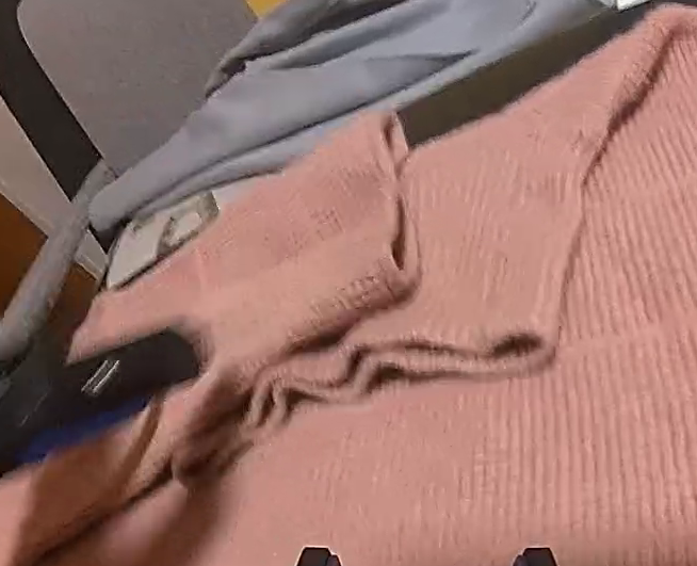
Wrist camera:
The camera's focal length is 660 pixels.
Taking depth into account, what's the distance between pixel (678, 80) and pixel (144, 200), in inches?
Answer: 29.6
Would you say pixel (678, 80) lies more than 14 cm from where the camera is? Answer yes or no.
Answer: Yes.
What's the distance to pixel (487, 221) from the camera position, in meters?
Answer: 0.212
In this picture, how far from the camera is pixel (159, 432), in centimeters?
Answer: 23.1
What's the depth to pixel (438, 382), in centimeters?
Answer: 19.1
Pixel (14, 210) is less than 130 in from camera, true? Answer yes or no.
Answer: Yes.
